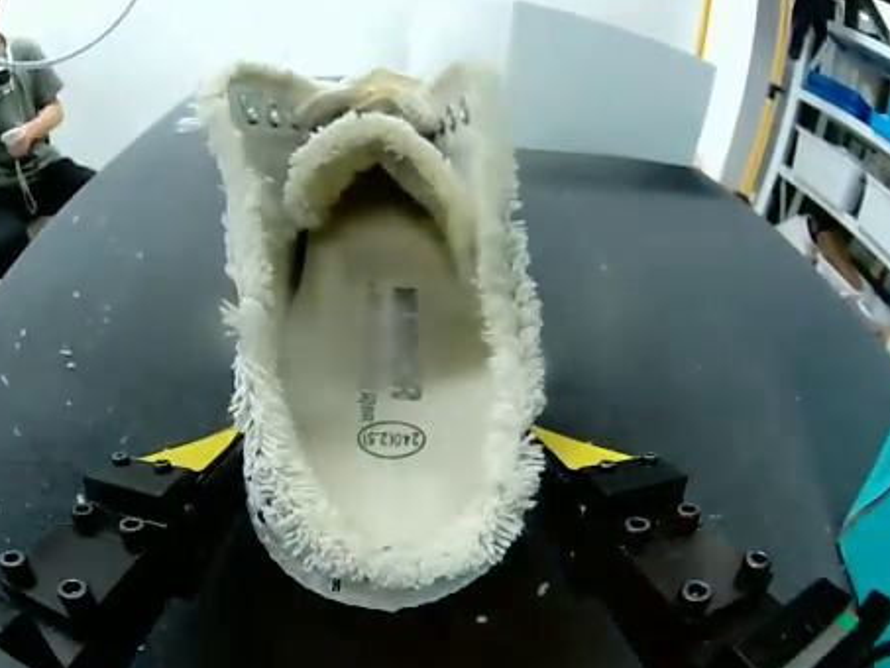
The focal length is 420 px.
**check: width of the shoe @ column 388, row 217 < 4.9 centimeters? Answer yes or no.**
no

**Report the depth value at the shoe @ column 388, row 217.**
roughly 15.4 centimeters

